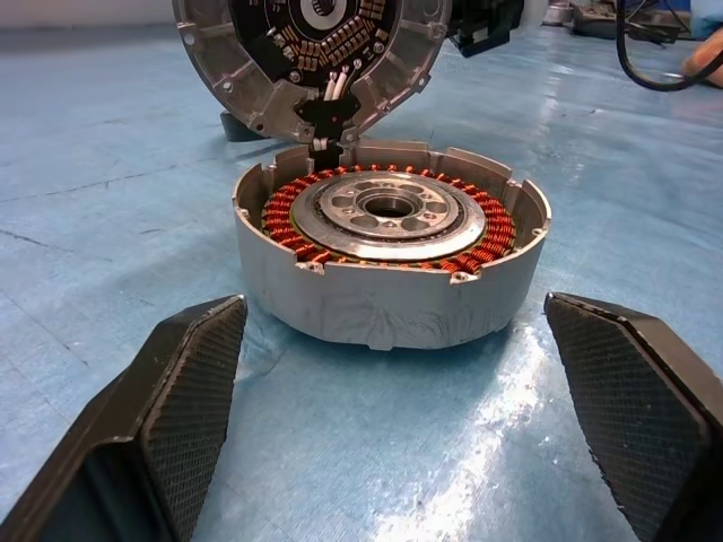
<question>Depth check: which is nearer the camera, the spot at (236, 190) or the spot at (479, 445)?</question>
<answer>the spot at (479, 445)</answer>
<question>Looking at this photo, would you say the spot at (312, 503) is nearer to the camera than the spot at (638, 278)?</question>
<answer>yes</answer>
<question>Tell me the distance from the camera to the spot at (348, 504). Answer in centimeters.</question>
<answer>8.6 cm</answer>
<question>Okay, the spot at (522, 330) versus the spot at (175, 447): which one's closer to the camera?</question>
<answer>the spot at (175, 447)</answer>
